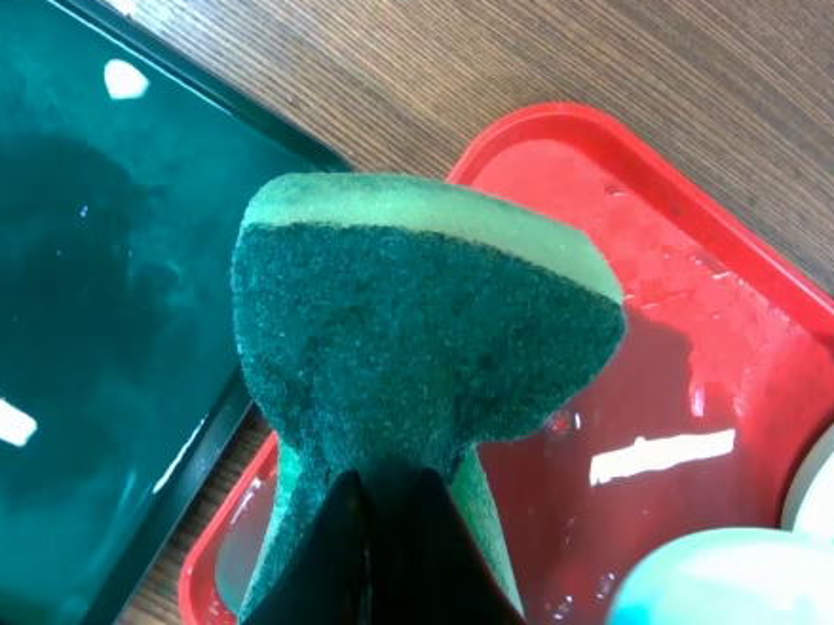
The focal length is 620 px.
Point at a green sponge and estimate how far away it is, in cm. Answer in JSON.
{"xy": [432, 303], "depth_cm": 9.4}
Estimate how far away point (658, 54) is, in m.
0.270
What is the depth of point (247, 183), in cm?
25.2
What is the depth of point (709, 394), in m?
0.305
